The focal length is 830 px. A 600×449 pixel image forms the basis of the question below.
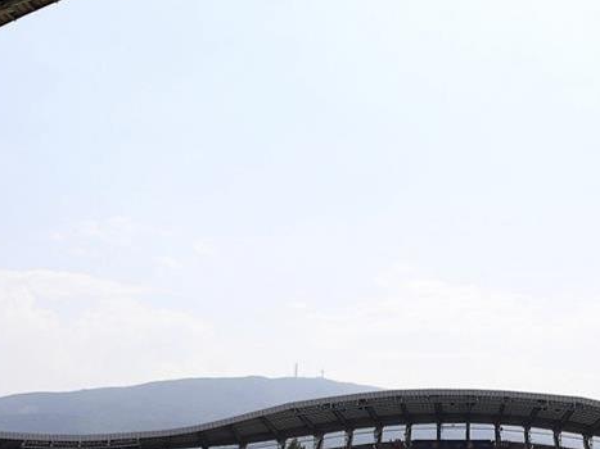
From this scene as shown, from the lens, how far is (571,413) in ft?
206

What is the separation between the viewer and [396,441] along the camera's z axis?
68.1 metres

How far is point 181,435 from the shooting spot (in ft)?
228

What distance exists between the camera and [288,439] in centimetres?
6983

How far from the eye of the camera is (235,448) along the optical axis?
71627 mm

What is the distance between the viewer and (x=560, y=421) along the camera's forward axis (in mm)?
65228

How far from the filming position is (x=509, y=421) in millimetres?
66285
